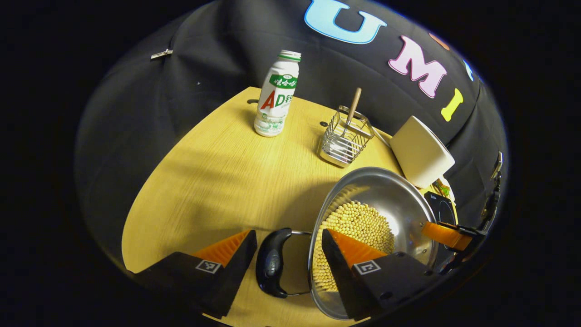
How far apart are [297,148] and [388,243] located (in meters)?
0.281

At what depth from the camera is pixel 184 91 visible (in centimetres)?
39.7

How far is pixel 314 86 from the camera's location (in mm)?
510

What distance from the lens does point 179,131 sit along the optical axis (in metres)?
0.497

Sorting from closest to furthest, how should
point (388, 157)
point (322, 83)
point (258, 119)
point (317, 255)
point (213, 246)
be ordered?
point (213, 246) → point (317, 255) → point (258, 119) → point (388, 157) → point (322, 83)

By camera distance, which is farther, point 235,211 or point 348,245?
point 235,211

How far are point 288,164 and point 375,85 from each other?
592mm

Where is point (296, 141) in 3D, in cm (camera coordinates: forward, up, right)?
(30.6, 5.9, 1.2)

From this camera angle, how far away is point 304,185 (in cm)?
23.4

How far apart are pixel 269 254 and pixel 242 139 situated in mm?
230

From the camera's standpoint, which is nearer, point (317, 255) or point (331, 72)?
point (317, 255)

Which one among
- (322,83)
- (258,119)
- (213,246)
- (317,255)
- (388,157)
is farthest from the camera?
(322,83)

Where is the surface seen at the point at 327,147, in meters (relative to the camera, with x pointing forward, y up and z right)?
(0.281, 0.043, 0.074)

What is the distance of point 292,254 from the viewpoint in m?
0.151

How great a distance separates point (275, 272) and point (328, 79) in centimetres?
65.5

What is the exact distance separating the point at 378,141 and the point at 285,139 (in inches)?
14.69

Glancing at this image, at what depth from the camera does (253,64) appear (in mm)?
401

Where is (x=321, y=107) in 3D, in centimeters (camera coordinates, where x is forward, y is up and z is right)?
(49.2, 24.6, 11.4)

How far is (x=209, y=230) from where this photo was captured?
0.140 metres

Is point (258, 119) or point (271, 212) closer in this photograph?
point (271, 212)

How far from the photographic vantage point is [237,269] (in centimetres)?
7.8

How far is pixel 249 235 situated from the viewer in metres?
0.125

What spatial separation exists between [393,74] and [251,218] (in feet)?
2.565
